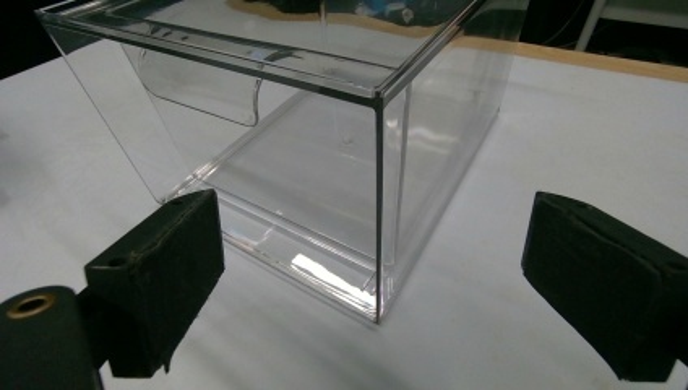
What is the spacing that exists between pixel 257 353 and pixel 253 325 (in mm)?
13

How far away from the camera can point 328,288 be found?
172 millimetres

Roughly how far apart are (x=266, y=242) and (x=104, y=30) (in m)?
0.118

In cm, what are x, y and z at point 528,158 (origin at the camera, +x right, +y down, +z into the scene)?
(12.0, -2.3, 22.8)

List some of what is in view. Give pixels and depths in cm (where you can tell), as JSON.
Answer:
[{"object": "clear box", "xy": [325, 153]}, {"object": "tabletop", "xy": [568, 122], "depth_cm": 25.1}]

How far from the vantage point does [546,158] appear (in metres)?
0.227

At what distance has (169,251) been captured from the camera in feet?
0.227

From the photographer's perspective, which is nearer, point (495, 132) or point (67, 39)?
point (67, 39)

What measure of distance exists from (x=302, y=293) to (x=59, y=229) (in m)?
0.163

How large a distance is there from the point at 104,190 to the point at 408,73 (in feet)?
0.773

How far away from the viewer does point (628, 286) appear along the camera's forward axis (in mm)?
65

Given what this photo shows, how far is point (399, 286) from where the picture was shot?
0.170 m

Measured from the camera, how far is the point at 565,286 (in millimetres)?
79

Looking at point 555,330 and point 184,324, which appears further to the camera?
point 555,330

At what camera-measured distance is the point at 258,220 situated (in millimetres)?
206

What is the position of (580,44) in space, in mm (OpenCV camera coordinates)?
(1023, -648, 1512)

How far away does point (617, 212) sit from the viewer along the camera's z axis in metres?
0.192

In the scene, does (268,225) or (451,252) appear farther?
(268,225)
